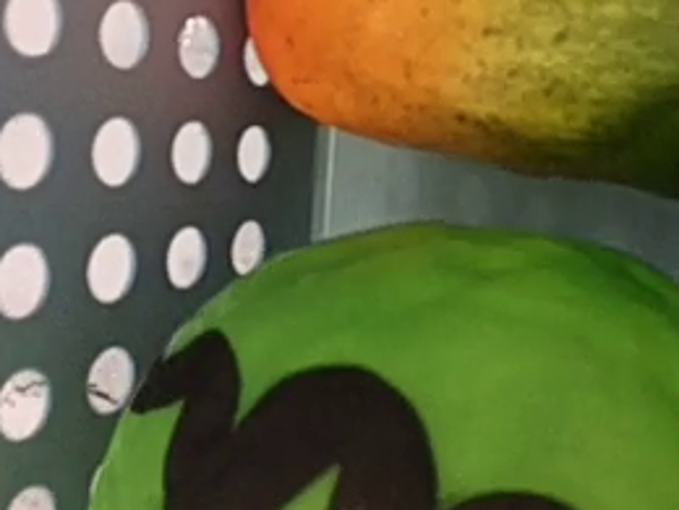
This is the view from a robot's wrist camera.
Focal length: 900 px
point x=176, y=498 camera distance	7.1 cm
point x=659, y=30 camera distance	8.2 cm
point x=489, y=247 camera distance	8.0 cm
